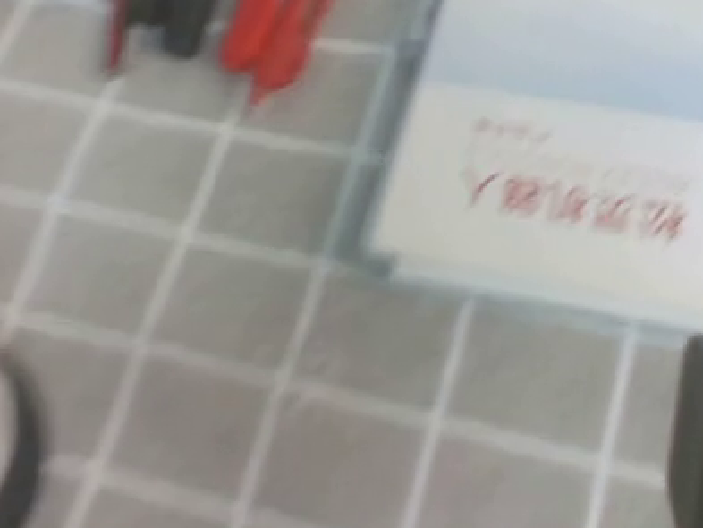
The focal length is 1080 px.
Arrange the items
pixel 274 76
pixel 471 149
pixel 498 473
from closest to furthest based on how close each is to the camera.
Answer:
pixel 498 473
pixel 471 149
pixel 274 76

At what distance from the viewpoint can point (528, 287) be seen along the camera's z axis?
0.310m

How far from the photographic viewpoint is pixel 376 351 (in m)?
0.326

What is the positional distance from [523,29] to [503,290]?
0.088 m

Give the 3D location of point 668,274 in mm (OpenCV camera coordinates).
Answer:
(88, 3, 304)

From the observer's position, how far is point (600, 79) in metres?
0.330

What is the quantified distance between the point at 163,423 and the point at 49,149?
0.359ft

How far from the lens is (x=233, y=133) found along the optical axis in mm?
363

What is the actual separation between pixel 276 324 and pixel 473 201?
7.2 cm

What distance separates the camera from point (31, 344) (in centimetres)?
34.6

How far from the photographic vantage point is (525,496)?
30.3cm

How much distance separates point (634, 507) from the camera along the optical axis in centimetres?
29.7

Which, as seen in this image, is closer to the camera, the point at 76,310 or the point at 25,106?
the point at 76,310

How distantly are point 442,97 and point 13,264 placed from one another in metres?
0.151

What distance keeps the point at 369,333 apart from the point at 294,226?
0.146ft

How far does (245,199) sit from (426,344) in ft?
0.257

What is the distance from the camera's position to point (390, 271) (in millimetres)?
336

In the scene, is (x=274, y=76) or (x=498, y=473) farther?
(x=274, y=76)

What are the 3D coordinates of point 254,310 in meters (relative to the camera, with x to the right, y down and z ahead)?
(-0.030, 0.015, 0.337)

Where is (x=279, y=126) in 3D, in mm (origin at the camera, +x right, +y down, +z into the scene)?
(-24, -47, 362)

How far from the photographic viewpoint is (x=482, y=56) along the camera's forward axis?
0.339 metres

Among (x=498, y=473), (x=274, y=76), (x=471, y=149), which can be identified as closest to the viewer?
(x=498, y=473)

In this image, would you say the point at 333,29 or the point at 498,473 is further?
the point at 333,29
